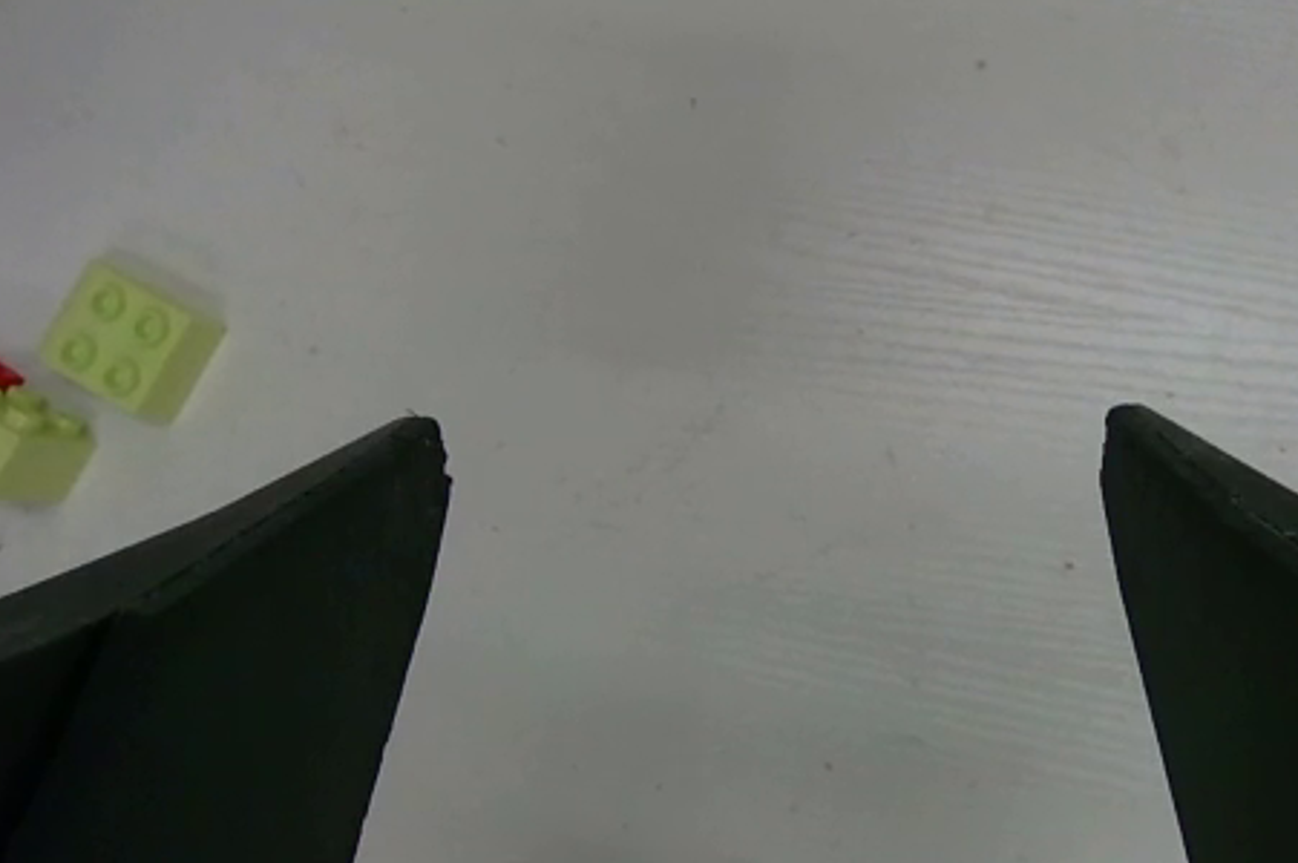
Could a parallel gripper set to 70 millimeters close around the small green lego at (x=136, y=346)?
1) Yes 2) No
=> 1)
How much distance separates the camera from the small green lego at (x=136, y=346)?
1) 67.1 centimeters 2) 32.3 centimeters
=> 2)
